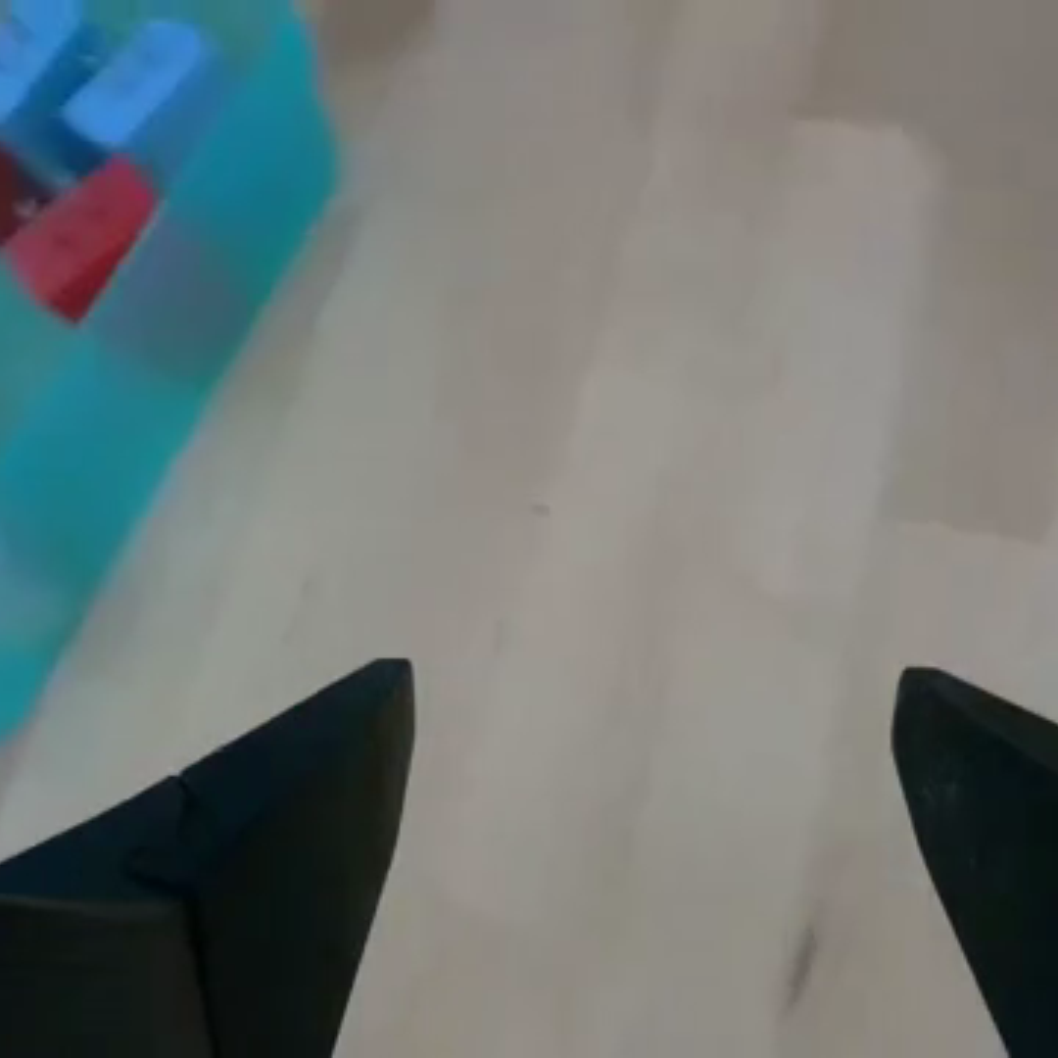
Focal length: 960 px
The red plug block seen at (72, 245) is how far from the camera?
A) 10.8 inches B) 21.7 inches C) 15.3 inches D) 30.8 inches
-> A) 10.8 inches
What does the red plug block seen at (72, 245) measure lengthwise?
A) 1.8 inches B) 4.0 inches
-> A) 1.8 inches
